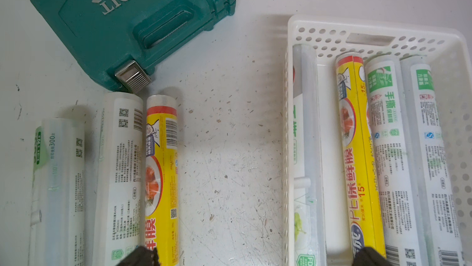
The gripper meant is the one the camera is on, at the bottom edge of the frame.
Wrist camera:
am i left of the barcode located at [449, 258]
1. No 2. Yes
2

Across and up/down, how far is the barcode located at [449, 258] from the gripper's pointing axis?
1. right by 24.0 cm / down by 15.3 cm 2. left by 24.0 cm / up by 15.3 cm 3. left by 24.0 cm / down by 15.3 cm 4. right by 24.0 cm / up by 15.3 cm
1

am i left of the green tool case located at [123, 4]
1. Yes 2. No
2

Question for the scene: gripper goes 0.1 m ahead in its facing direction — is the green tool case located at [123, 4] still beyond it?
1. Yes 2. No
1

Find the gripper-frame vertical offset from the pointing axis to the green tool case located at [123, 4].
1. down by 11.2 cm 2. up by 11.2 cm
2

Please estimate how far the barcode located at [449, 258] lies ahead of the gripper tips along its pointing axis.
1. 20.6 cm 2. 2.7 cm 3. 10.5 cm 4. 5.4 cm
3

